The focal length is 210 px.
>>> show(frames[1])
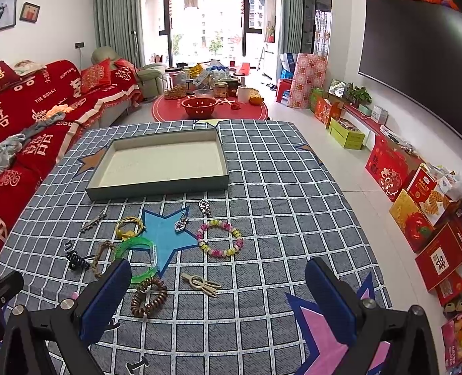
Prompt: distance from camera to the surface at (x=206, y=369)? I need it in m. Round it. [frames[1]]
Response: ~0.16 meters

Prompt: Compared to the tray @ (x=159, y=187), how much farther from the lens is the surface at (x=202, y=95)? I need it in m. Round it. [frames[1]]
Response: ~0.80 meters

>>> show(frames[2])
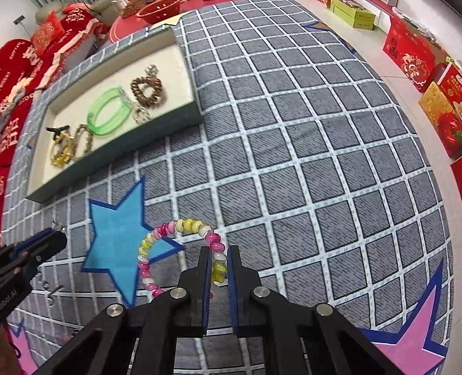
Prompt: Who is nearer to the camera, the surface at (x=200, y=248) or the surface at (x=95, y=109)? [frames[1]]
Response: The surface at (x=200, y=248)

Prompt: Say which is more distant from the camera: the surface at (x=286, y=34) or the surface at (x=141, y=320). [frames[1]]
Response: The surface at (x=286, y=34)

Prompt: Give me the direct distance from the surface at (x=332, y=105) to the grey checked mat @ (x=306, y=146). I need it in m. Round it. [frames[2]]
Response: ~0.07 meters

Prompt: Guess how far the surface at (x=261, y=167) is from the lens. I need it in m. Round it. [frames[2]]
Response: ~0.18 meters

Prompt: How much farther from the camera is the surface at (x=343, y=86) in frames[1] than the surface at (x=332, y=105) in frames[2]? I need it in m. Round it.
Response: 1.91 meters

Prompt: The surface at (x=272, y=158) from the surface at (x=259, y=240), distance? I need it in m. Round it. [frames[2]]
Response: ~0.08 meters

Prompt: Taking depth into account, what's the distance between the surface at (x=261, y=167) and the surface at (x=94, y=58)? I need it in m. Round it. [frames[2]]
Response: ~0.49 meters

